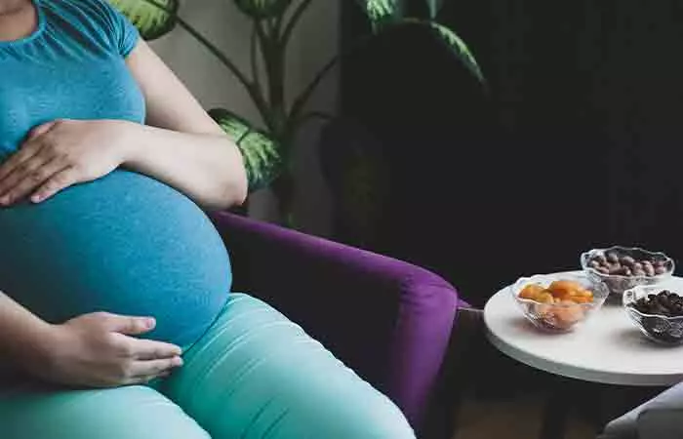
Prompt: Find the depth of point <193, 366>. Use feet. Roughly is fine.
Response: 7 ft

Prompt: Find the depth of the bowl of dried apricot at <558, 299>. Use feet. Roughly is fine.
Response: 8 ft

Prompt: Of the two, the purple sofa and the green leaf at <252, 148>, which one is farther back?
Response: the green leaf

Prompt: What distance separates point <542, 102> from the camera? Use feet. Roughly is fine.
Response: 10 ft

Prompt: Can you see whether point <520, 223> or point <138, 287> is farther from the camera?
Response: point <520, 223>

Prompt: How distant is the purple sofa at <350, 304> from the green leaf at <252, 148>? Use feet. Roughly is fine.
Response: 2 ft

